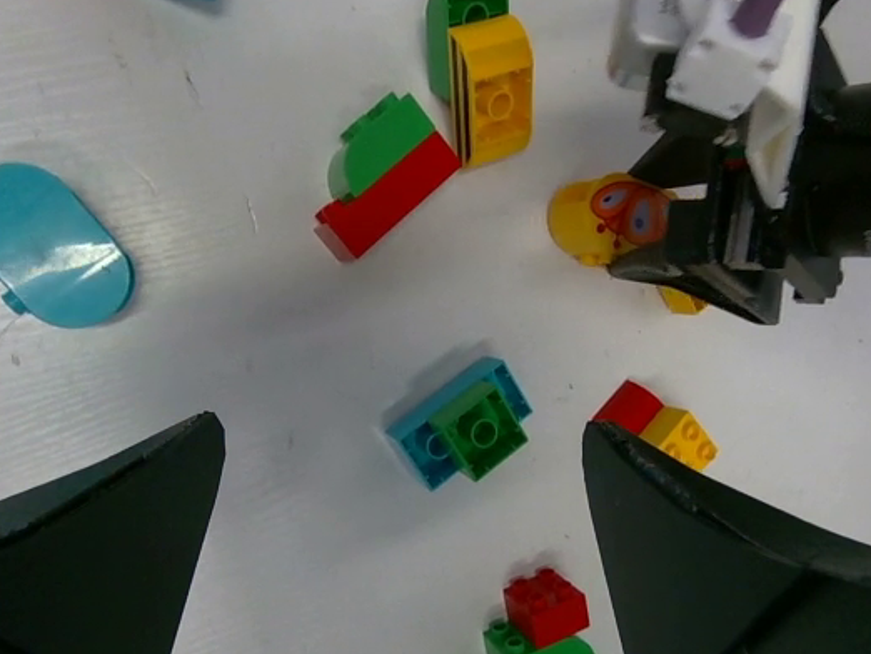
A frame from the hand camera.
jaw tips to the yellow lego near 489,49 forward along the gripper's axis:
7.5 in
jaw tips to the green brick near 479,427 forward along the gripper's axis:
3.2 in
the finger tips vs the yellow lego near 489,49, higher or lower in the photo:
Lower
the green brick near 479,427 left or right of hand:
Right
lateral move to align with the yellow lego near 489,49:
Right by 1.2 in
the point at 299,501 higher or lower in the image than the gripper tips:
Lower
